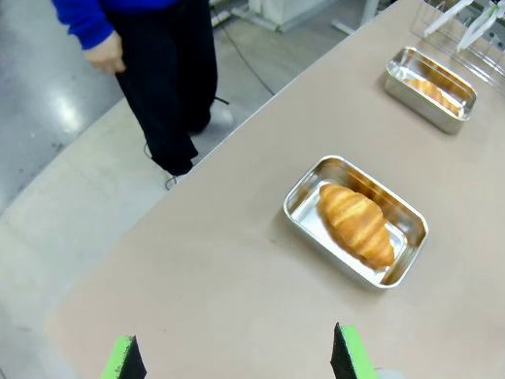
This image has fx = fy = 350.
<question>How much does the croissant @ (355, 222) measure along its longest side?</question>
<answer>approximately 14.4 cm</answer>
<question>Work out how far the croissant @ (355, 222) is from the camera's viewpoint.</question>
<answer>approximately 45.5 cm</answer>
